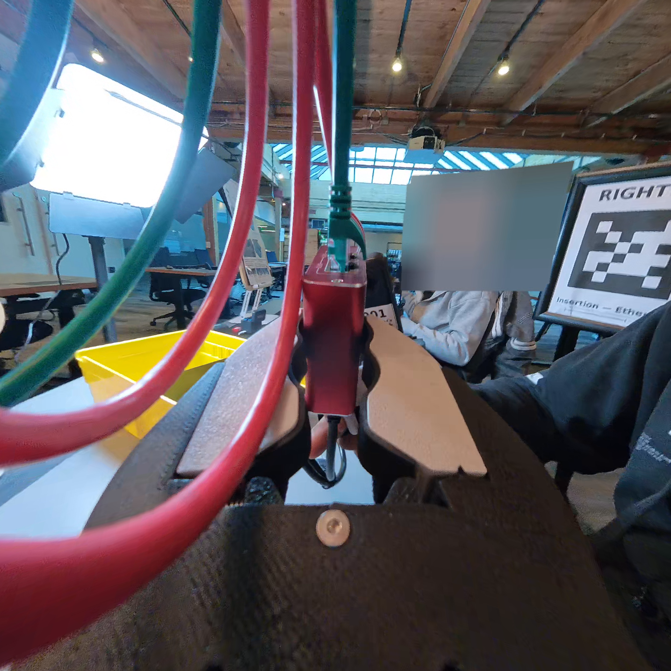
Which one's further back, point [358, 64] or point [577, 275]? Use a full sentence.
Of point [358, 64] and point [577, 275], the camera is farther from point [358, 64].
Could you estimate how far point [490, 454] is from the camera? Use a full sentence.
The distance between the lens and point [490, 454] is 7 cm.
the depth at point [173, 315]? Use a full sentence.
Seen from the camera, point [173, 315] lies at a depth of 365 cm.
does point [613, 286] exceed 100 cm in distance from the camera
No
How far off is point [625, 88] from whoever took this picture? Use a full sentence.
The estimated depth of point [625, 88] from the camera is 359 cm.
